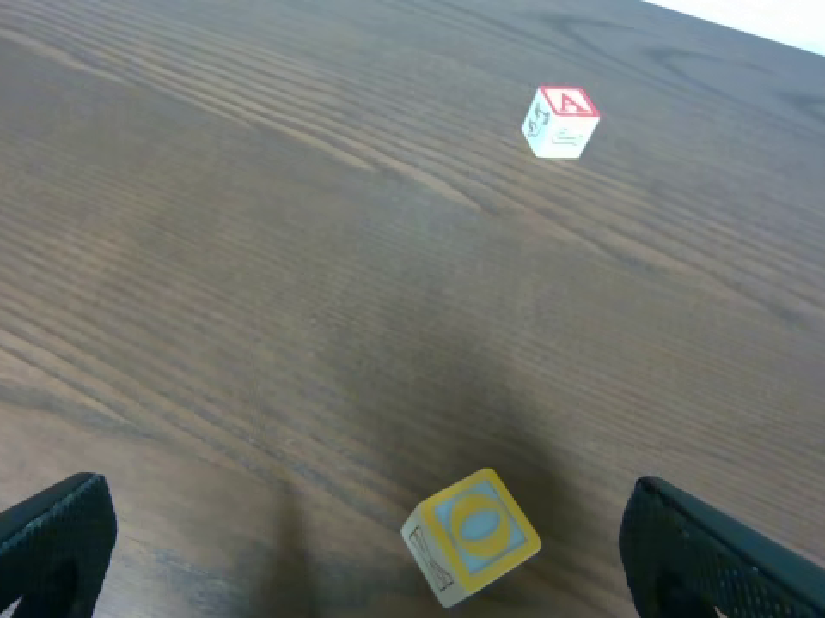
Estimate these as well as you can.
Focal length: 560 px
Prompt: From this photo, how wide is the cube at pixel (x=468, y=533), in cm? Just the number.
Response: 3.7

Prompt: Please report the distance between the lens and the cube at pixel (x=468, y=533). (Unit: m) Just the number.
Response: 0.170

